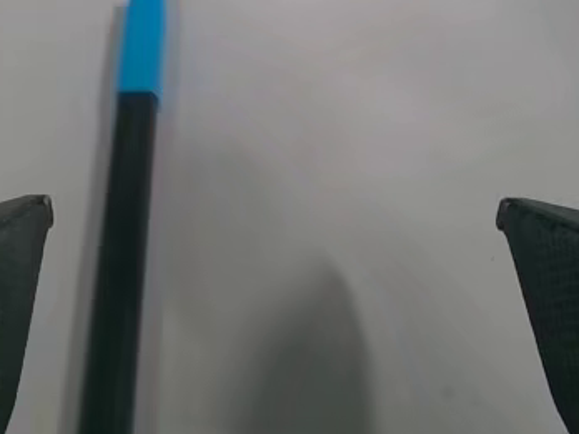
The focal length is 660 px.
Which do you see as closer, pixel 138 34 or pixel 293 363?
pixel 293 363

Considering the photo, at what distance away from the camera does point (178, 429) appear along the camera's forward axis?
120 mm

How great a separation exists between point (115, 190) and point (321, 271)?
45 millimetres

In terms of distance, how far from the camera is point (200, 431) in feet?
0.393

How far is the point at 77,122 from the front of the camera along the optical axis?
14.7 centimetres

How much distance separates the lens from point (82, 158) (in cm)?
14.3

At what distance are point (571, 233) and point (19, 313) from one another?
0.073m

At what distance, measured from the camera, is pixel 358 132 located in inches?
5.89

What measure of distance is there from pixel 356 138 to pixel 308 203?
0.020 metres

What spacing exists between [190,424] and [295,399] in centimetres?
2.0

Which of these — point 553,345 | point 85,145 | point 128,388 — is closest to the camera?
point 553,345

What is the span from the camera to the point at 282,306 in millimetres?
131

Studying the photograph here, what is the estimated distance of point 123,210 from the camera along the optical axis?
0.131 metres

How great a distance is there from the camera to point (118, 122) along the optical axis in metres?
0.140

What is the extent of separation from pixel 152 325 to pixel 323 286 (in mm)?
34

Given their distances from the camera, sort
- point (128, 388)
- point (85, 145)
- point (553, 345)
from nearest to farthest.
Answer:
1. point (553, 345)
2. point (128, 388)
3. point (85, 145)

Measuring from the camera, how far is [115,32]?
159 millimetres

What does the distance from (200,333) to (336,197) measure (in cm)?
4.1

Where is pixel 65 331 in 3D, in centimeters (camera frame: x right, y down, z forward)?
(-4.3, 2.2, 12.5)

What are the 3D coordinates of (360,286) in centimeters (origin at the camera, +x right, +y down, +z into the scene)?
(1.4, 1.4, 13.3)

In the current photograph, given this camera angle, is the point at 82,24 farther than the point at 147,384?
Yes

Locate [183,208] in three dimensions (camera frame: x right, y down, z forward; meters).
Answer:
(-0.022, -0.002, 0.138)

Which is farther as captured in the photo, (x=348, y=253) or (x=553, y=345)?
(x=348, y=253)
